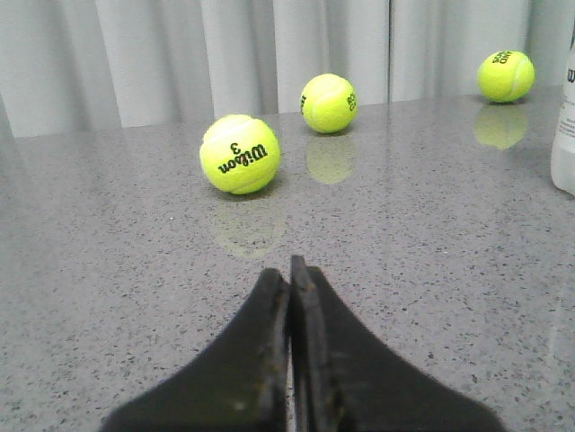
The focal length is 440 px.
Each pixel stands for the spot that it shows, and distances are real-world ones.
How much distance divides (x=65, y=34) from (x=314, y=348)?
2.185ft

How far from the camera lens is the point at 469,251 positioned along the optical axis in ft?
0.91

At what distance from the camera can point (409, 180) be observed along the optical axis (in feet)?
1.27

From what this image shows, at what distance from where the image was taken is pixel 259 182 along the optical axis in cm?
37.6

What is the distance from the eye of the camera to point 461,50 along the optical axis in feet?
2.13

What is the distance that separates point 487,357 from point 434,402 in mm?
159

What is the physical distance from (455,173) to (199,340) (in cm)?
27.2

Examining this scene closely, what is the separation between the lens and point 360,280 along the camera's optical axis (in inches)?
10.25

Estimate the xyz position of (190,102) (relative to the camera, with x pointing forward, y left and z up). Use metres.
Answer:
(0.658, 0.146, 0.140)

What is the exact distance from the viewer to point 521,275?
0.822ft

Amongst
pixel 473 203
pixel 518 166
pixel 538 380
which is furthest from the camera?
pixel 518 166

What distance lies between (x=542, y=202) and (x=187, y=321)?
10.46 inches

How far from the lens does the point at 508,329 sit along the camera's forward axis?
0.21m

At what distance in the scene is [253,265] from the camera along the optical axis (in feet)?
0.94

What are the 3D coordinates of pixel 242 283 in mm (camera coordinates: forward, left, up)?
(269, 28, -53)

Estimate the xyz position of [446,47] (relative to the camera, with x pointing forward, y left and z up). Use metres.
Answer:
(0.653, -0.232, 0.219)

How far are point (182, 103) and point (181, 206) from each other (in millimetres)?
323

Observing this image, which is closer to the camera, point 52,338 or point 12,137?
point 52,338

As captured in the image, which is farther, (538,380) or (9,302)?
(9,302)

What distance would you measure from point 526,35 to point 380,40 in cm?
21.8

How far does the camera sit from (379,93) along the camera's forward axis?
0.65 metres

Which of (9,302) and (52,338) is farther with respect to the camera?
(9,302)

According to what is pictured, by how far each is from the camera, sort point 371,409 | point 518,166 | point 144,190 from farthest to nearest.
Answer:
point 144,190, point 518,166, point 371,409
